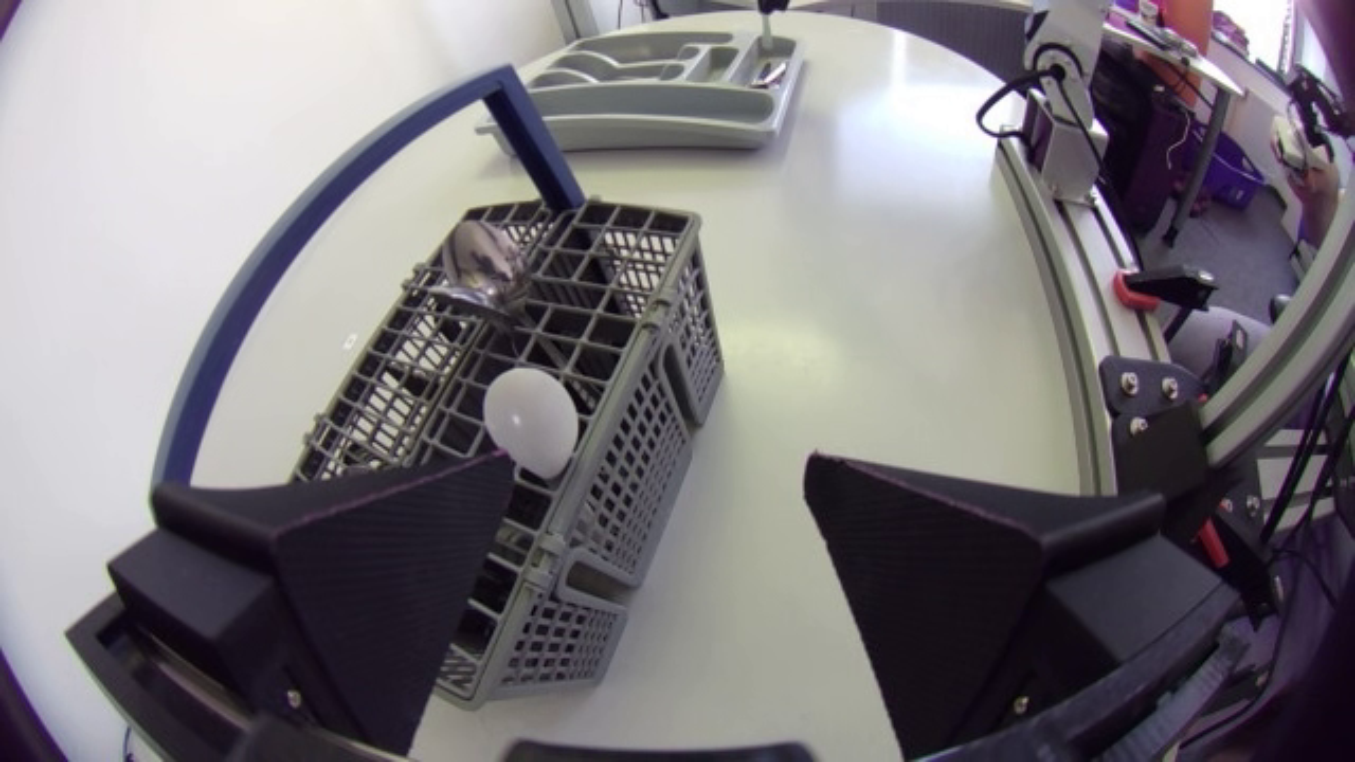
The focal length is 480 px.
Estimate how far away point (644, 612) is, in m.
0.224
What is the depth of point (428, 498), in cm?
6.8
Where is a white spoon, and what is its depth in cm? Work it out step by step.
Location: (532, 415)
Edges: (487, 388), (575, 447)
Apparent size = sqrt((575 - 487)^2 + (447 - 388)^2) = 106 px
Real size: about 3.2 cm
Depth = focal length * real size / apparent size = 480 * 3.2 / 106 = 14.5 cm
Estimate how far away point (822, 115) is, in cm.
45.9
